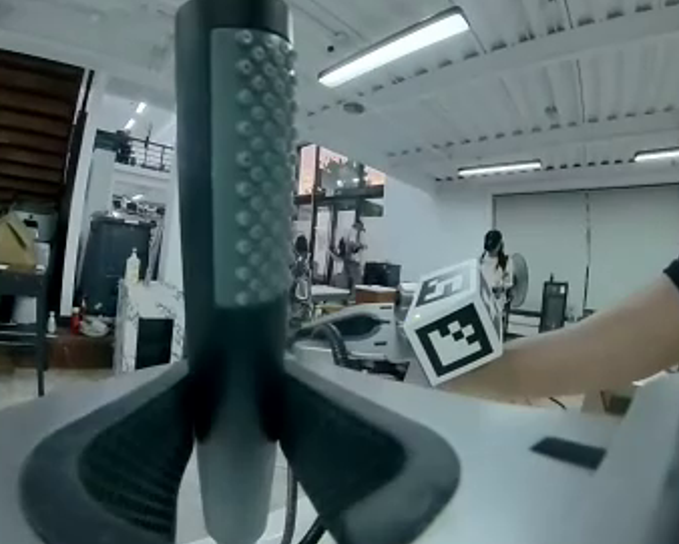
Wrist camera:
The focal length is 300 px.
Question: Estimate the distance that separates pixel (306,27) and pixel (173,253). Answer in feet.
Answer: 7

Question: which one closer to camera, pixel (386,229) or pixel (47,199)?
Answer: pixel (47,199)

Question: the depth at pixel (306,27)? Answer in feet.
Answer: 6

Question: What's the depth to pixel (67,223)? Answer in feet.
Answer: 6

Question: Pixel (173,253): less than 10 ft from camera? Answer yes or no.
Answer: yes

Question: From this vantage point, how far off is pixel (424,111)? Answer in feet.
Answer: 10

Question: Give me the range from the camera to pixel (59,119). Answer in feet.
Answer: 6

